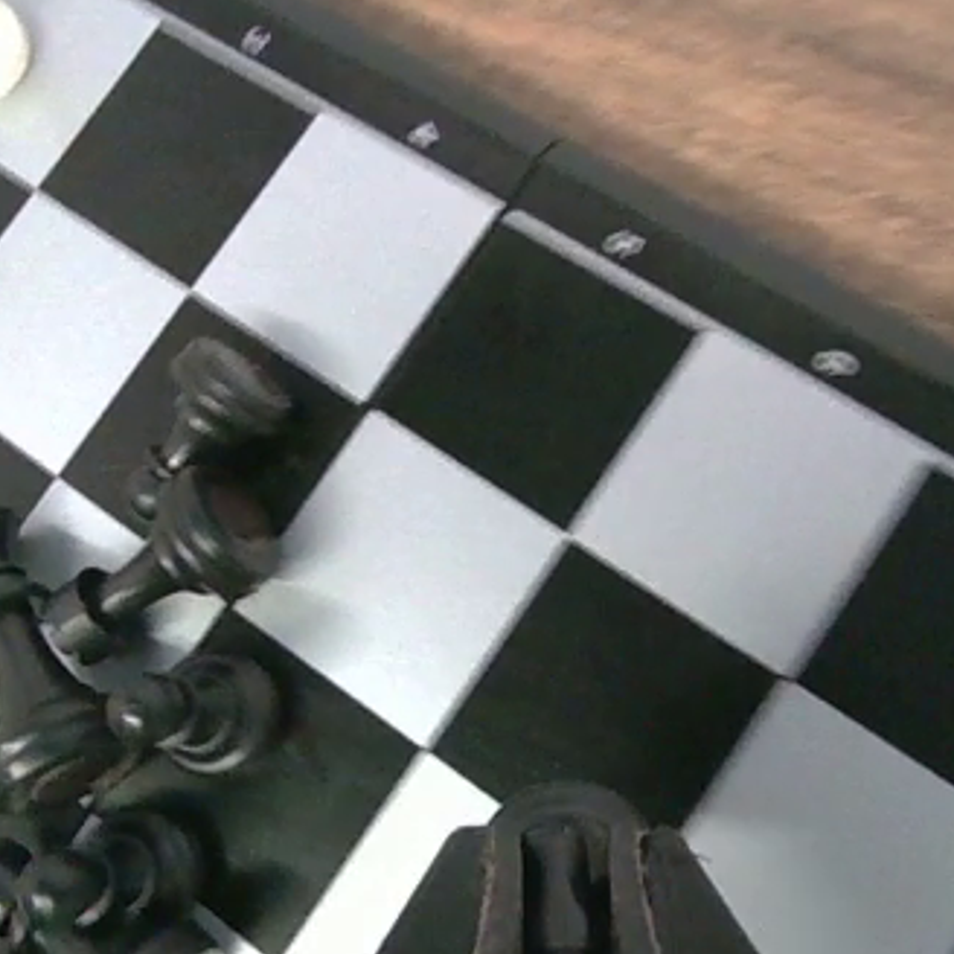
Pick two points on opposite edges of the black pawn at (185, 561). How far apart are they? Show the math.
Real size ~ 2.9 cm
Edge pixels: (84, 662), (249, 498)
Apparent size = sqrt((249 - 84)**2 + (662 - 498)**2) = 233 px
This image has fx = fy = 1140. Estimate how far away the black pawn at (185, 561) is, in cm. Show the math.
Distance = focal length * real size / apparent size = 1140 * 2.9 / 233 = 14.2 cm
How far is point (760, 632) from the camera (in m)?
0.14
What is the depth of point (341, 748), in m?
0.14
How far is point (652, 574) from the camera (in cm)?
13.9
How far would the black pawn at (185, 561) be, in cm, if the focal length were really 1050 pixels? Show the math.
Distance = focal length * real size / apparent size = 1050 * 2.9 / 233 = 13.1 cm
